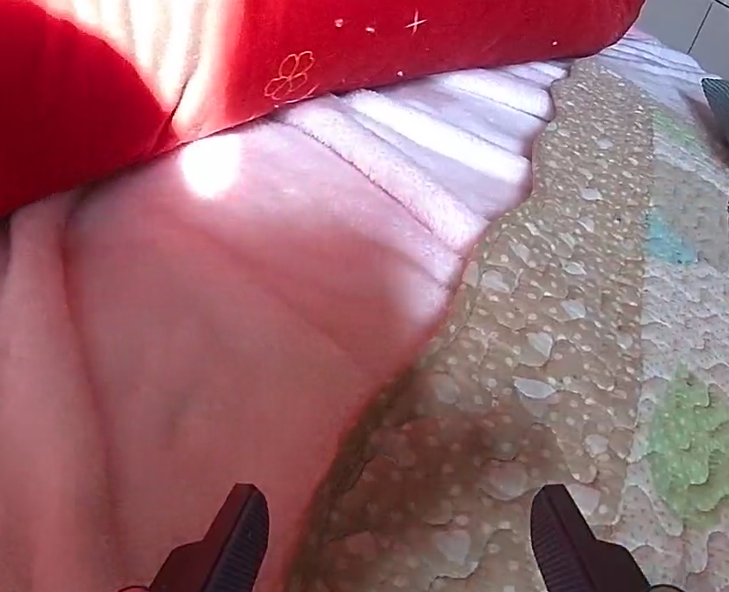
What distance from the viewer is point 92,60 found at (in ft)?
0.594

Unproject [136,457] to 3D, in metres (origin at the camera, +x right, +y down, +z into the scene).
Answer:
(-0.071, 0.048, 0.149)

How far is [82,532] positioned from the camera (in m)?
0.125

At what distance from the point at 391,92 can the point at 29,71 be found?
293mm

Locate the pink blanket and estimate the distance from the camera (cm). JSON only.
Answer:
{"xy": [61, 380], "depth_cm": 15.7}

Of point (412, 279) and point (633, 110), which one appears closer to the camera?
point (412, 279)

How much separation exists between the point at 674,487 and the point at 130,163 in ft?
0.969

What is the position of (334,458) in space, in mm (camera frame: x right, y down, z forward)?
(-9, 48, 151)

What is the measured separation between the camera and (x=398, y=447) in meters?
0.160

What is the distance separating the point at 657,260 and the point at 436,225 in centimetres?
14.7

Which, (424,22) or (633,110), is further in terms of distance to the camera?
(633,110)

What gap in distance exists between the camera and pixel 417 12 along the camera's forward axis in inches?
11.94

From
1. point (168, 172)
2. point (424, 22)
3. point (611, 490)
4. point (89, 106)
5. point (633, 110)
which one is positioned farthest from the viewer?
point (633, 110)

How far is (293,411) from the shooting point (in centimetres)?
17.1

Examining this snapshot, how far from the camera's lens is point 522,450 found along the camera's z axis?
0.170 m

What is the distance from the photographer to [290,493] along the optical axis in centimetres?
15.0

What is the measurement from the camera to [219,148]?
28.1 cm

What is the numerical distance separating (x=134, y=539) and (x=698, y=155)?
54.6cm
